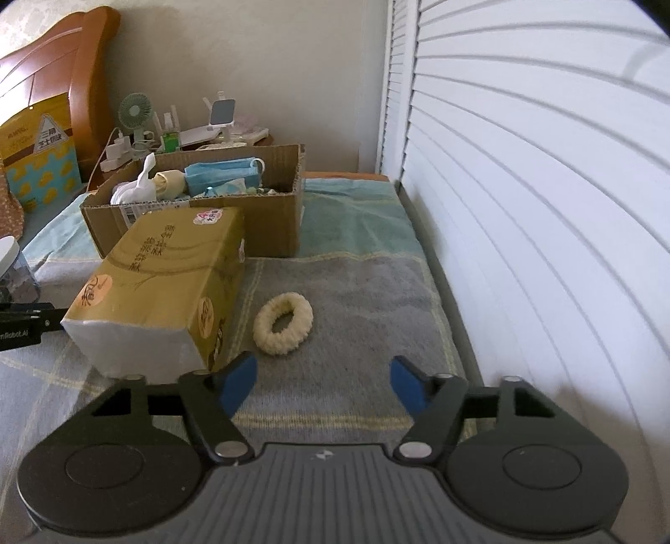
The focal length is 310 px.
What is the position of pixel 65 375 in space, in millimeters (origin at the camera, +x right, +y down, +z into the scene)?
(-202, 68, 173)

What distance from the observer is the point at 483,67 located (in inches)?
6.67

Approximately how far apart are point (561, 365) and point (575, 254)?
5.3 cm

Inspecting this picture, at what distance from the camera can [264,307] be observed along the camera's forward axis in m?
0.218

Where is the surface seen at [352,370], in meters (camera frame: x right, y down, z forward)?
(0.017, 0.051, 0.189)

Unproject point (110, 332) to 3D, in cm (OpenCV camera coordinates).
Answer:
(-12.0, 2.5, 14.4)

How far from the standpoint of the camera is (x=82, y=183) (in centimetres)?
71.3

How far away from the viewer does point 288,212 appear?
250mm

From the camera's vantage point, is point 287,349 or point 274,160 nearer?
point 287,349

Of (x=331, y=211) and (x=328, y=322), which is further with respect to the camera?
(x=331, y=211)

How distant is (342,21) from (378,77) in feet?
0.697

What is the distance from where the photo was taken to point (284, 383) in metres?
0.181

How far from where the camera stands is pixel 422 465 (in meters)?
0.051

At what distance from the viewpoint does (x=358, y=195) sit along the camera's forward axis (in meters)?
0.386

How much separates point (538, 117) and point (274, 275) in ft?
0.745

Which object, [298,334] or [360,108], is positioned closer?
[298,334]

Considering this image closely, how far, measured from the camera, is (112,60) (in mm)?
649

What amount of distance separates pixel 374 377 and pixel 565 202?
0.148m

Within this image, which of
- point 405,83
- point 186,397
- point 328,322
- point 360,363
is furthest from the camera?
point 405,83

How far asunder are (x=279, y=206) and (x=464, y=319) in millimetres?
176

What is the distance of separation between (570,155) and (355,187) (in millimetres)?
316

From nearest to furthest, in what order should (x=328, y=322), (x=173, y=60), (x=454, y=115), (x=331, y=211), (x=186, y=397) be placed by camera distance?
(x=186, y=397), (x=328, y=322), (x=454, y=115), (x=331, y=211), (x=173, y=60)

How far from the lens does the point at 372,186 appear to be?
0.408m
